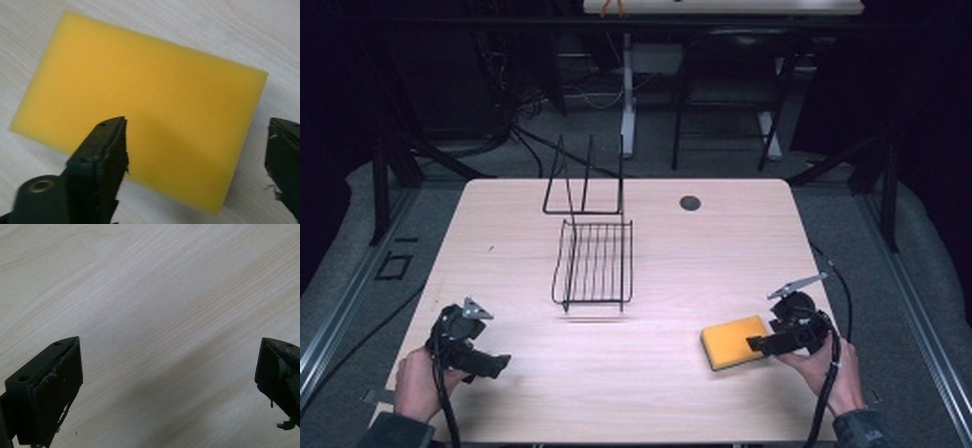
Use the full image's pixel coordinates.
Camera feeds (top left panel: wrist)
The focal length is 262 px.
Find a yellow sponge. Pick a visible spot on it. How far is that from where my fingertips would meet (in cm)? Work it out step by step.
Where the fingertips would meet: at (194, 134), depth ≈ 11.2 cm
Yellow sponge: at (142, 116), depth ≈ 12.7 cm
Ahead = object depth - fingertip depth = 12.7 - 11.2 = 1.5 cm
Right of the fingertips ≈ -2.4 cm
Down from the fingertips ≈ -0.8 cm
Straight-line distance = √(ahead² + right² + down²) = √(1.5² + (-2.4)² + (-0.8)²) = 2.9 cm
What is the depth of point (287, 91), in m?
0.148
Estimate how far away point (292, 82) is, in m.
0.149
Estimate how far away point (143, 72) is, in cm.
13.1
